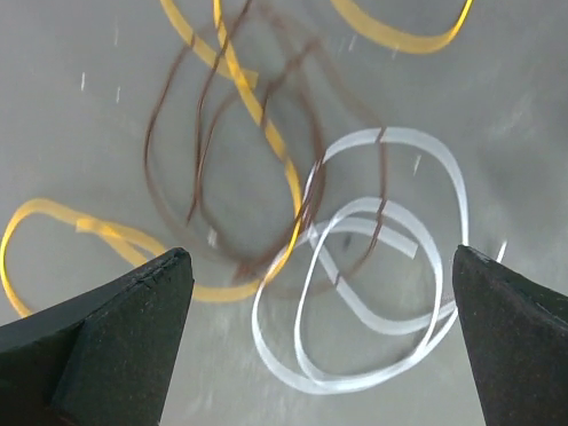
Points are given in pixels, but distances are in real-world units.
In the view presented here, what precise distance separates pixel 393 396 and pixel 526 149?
0.145 meters

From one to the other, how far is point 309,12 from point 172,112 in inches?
3.39

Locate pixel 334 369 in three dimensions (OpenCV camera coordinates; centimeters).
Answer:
(2.8, 8.5, 24.3)

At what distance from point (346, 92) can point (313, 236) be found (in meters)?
0.074

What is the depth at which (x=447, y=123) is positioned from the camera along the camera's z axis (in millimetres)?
207

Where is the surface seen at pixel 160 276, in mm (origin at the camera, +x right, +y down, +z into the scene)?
(-33, 17, 125)

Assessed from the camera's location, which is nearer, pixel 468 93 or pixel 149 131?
pixel 468 93

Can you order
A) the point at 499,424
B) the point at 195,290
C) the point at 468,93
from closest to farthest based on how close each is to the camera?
the point at 499,424 < the point at 468,93 < the point at 195,290

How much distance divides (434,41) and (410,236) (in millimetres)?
94

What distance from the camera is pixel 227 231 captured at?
24.1 cm

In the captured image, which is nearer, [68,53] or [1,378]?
[1,378]

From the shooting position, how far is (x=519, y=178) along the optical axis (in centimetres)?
20.5

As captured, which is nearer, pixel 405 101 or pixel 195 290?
pixel 405 101

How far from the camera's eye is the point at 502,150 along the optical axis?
0.204 metres

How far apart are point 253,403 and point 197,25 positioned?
206 millimetres

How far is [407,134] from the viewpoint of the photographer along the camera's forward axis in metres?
0.212

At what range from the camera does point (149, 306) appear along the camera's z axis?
117 mm

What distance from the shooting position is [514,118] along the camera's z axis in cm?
20.0

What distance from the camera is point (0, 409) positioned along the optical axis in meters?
0.066

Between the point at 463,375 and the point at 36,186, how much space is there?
25.5cm

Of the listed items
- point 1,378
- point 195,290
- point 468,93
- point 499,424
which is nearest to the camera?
point 1,378

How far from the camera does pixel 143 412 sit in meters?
0.114

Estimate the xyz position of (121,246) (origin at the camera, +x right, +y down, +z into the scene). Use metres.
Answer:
(-0.089, 0.019, 0.255)
